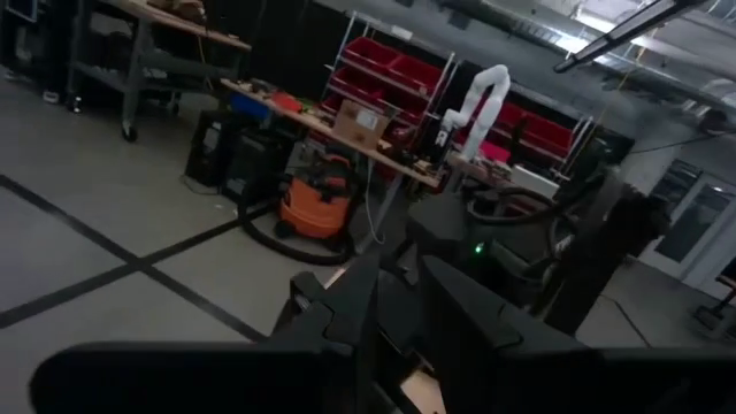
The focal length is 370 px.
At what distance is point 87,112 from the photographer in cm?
317.4

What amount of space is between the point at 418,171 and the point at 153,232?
5.563 feet

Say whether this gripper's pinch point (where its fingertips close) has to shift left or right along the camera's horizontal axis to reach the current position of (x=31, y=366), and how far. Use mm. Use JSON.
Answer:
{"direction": "left", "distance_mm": 1091}

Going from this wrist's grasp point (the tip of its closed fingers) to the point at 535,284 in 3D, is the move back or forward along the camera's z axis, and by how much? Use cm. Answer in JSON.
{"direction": "forward", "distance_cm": 23.7}

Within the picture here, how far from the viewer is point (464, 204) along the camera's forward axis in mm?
319

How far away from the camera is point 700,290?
193.77 inches

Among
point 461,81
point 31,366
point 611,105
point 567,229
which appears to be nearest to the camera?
point 567,229

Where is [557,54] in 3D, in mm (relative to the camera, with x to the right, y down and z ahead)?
(2341, -1954, 4629)

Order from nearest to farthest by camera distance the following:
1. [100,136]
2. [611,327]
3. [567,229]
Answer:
1. [567,229]
2. [100,136]
3. [611,327]

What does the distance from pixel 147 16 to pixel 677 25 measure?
4659 mm

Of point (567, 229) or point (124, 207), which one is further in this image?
point (124, 207)

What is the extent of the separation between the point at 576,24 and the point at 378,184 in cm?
274.7

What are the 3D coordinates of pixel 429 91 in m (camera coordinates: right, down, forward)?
(0.621, -1.252, 3.913)

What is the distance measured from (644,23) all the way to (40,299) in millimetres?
3831

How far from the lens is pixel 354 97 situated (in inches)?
163.85

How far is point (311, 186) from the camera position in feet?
8.364

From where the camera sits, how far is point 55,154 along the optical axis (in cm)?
237.7

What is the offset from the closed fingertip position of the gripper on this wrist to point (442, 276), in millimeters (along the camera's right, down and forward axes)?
(7, -3, -21)

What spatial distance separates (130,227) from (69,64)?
6.545 feet

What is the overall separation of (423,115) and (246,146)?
2.002 m

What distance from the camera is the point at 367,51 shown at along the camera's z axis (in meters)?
4.087

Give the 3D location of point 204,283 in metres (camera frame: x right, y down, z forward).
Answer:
(-0.834, 0.366, 1.858)

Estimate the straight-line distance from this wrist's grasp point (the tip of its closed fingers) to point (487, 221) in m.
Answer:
0.222

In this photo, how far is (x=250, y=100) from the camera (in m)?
3.127

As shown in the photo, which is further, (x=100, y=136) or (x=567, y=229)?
(x=100, y=136)

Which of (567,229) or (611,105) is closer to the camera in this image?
(567,229)

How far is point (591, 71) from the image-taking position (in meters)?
4.633
